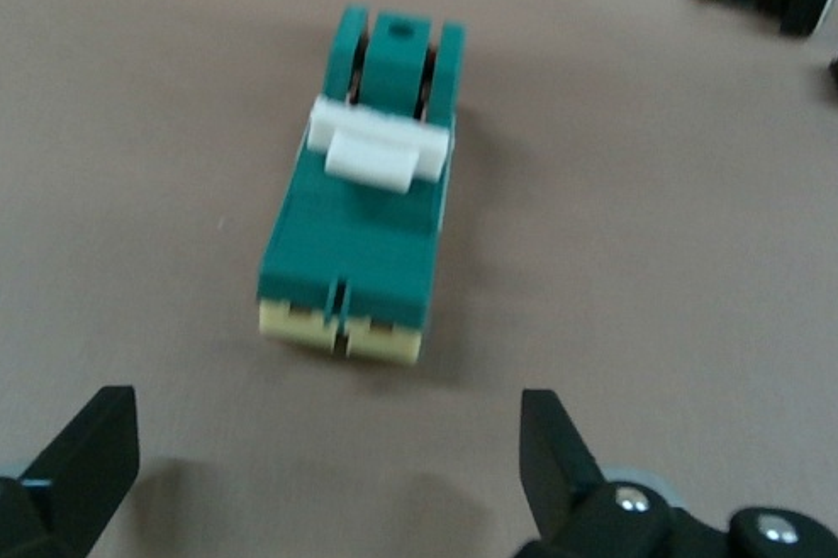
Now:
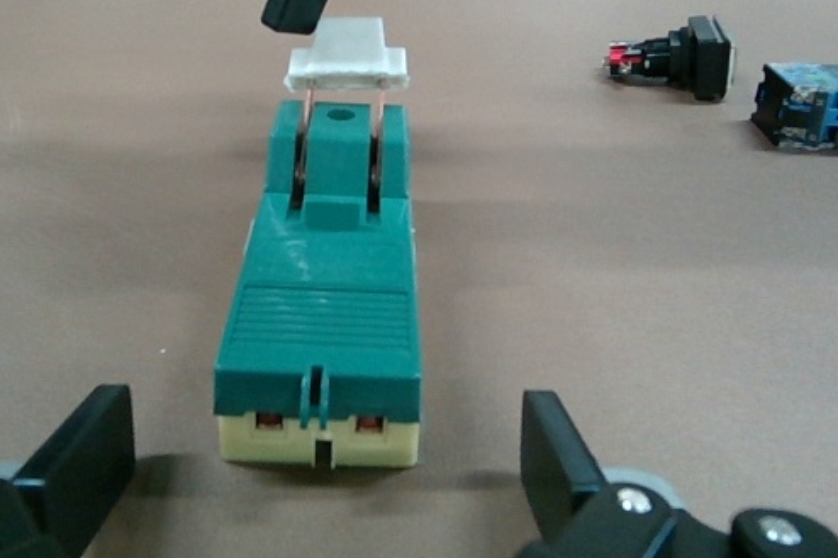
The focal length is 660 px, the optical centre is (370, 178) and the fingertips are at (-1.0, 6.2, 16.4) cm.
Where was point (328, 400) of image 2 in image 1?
[349, 306]
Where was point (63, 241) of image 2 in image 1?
[141, 99]
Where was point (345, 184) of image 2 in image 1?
[395, 102]
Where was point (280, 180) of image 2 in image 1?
[337, 89]
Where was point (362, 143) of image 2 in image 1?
[415, 67]
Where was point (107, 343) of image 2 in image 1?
[174, 209]
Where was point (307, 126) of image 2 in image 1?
[369, 38]
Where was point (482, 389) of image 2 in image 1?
[486, 305]
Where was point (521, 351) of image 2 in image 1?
[529, 276]
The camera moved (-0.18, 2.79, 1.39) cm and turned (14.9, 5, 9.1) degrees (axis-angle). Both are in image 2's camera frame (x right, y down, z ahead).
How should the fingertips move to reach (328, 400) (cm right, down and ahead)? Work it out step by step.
Same point in image 1: (349, 306)
Lens distortion: small
With the camera's turn undone = (349, 306) rotated by (-14.9, -5, -9.1) degrees = (324, 506)
Shift in y = 506 - 400 = 106 px
Pixels from centre = 506 - 178 = 328 px
Depth = (focal length * move down - pixels from centre * move ahead) / shift = (660 * 2.79 - 328 * 1.39) / 106 = (1841.4 - 455.92) / 106 = 1385.48 / 106 = 13.1 cm
Right of the camera = (x - centre x) * depth / focal length = (328 - 370) * 13.1 / 660 = -0.8 cm
Down from the camera = (y - centre y) * depth / focal length = (400 - 178) * 13.1 / 660 = 4.4 cm
From the fingertips = (right, down, depth) - fingertips = (-0.8, 4.4, 13.1) - (-1.0, 6.2, 16.4) = (0.2, -1.8, -3.3) cm
Would closing now pinch that exact spot? no
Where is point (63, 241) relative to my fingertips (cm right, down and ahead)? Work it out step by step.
Same point in image 1: (141, 99)
Lens distortion: small
With the camera's turn undone = (141, 99) rotated by (-14.9, -5, -9.1) degrees = (75, 315)
Shift in y = 315 - 241 = 74 px
Pixels from centre = 315 - 178 = 137 px
Depth = (focal length * move down - pixels from centre * move ahead) / shift = (660 * 2.79 - 137 * 1.39) / 74 = (1841.4 - 190.43) / 74 = 1650.97 / 74 = 22.3 cm
Right of the camera = (x - centre x) * depth / focal length = (63 - 370) * 22.3 / 660 = -10.4 cm
Down from the camera = (y - centre y) * depth / focal length = (241 - 178) * 22.3 / 660 = 2.1 cm
From the fingertips = (right, down, depth) - fingertips = (-10.4, 2.1, 22.3) - (-1.0, 6.2, 16.4) = (-9.4, -4.1, 5.9) cm
Would closing now pinch that exact spot? no
